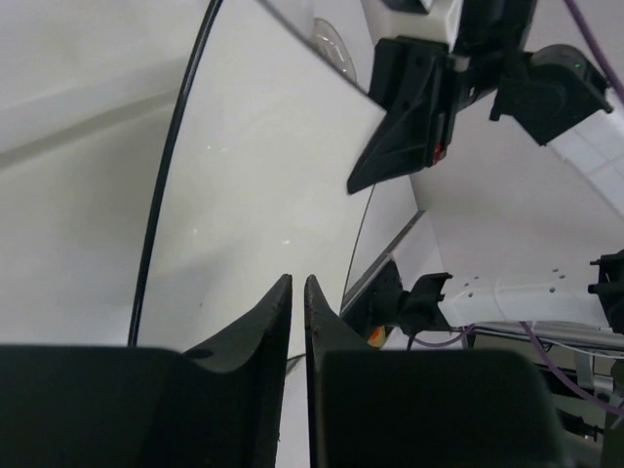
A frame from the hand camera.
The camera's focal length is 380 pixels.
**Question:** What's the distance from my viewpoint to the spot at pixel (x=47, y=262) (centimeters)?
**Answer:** Approx. 31.3cm.

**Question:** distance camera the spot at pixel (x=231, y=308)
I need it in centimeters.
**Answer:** Approx. 26.3cm.

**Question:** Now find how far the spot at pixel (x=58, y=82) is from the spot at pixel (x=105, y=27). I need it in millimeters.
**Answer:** Approx. 69mm.

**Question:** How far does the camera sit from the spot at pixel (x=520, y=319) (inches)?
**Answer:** Approx. 19.5in.

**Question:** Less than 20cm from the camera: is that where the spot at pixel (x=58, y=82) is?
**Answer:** Nope.

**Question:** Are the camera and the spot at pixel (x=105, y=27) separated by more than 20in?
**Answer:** Nope.

